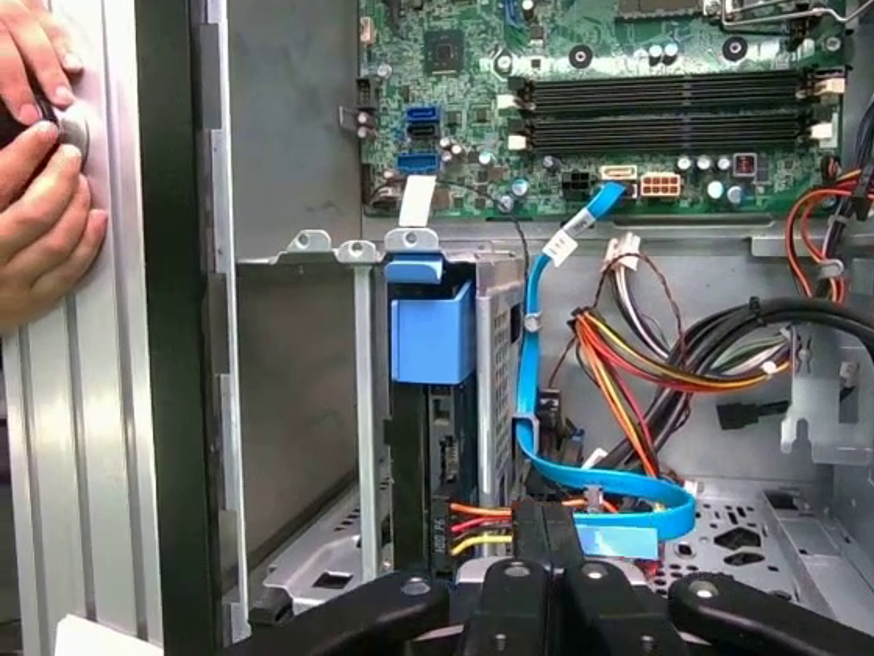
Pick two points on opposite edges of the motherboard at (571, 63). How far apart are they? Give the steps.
True span ≈ 24.0 cm
Edge pixels: (361, 63), (843, 63)
Span in pixels = 843 - 361 = 482 px
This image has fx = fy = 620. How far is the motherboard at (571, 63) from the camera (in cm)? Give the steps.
Distance from the camera = focal length · true span / span in pixels = 620 · 24.0 / 482 = 30.9 cm
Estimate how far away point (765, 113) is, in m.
0.292
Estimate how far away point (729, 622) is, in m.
0.098
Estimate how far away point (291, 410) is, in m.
0.270
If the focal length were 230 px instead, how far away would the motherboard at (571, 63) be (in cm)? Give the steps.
Distance from the camera = focal length · true span / span in pixels = 230 · 24.0 / 482 = 11.5 cm
